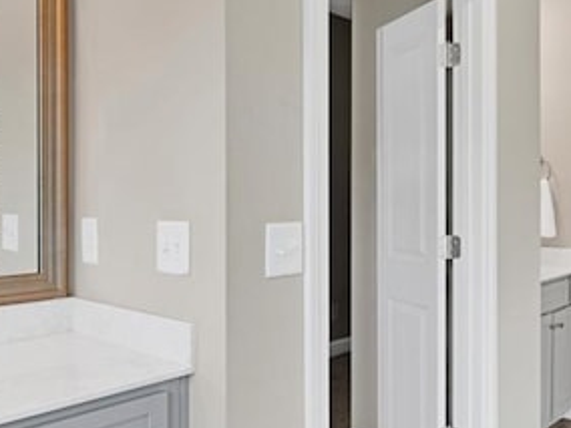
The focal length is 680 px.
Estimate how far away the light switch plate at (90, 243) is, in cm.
194.8
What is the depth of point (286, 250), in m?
1.644
